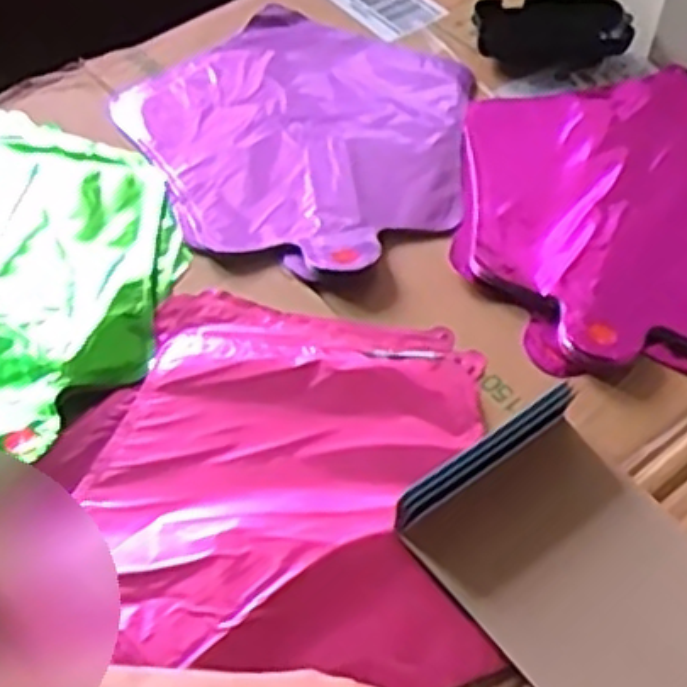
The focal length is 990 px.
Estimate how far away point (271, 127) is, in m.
0.644
